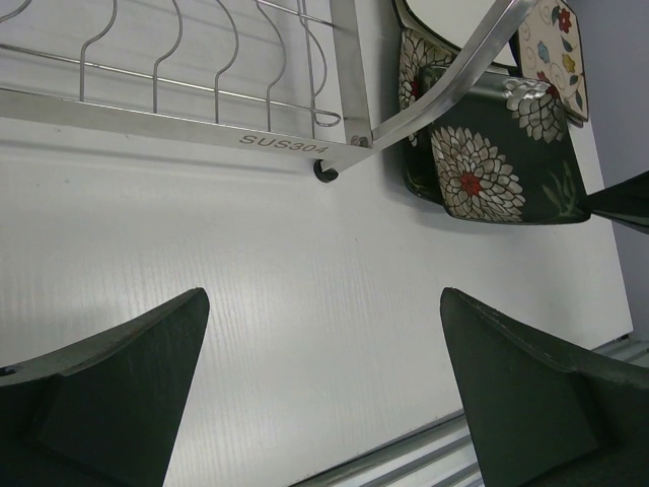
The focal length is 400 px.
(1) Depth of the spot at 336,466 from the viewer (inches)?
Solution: Roughly 12.9 inches.
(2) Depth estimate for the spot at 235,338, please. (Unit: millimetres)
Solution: Close to 295 millimetres.
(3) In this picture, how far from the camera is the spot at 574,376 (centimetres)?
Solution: Approximately 6.9 centimetres.
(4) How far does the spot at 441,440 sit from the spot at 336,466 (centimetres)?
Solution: The distance is about 12.9 centimetres.
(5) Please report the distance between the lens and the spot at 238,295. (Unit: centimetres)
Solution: Roughly 30.1 centimetres.
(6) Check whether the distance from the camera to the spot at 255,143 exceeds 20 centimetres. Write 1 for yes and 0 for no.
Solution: 1
